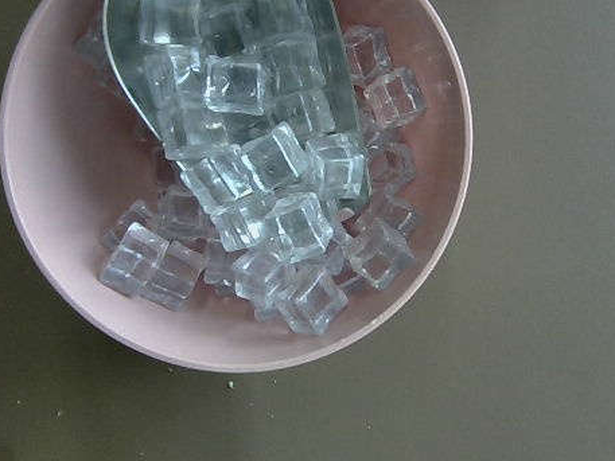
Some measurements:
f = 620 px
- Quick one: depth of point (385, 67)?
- Looks like 306 mm.
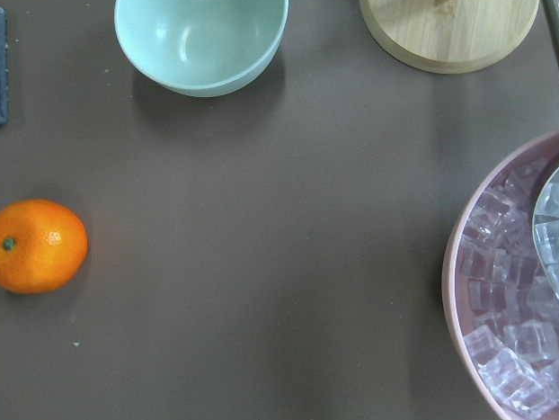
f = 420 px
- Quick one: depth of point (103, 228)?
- Looks like 351 mm.
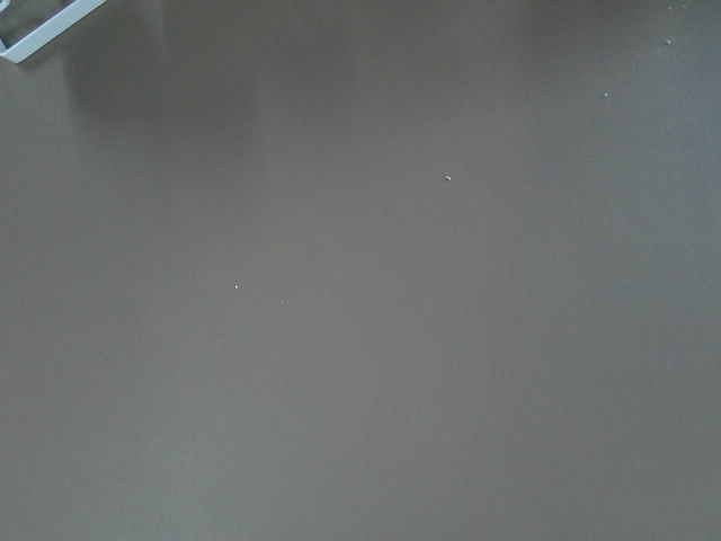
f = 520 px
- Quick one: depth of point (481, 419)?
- Looks like 324 mm.
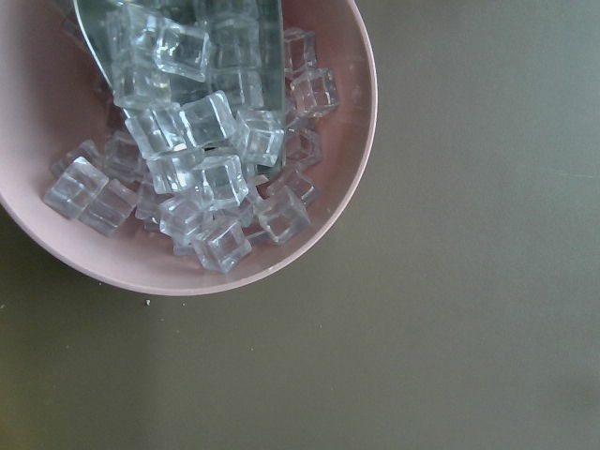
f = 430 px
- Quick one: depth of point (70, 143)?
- Looks like 264 mm.
